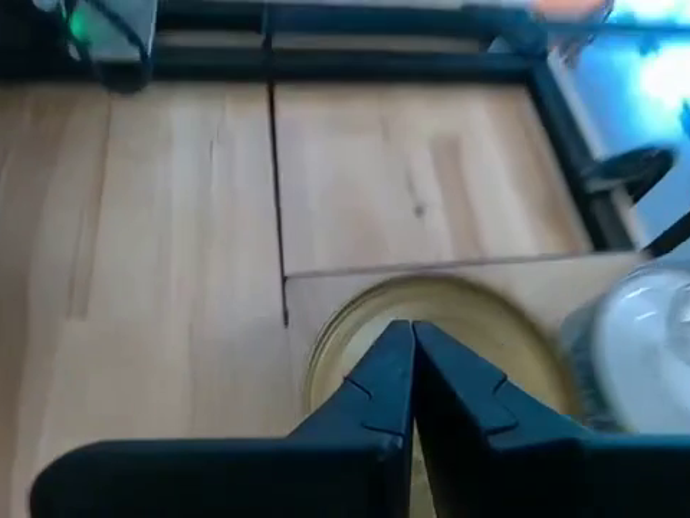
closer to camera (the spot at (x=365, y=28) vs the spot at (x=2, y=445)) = spot at (x=2, y=445)
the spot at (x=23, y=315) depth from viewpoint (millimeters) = 261
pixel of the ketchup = not in this picture
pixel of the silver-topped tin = (x=689, y=338)
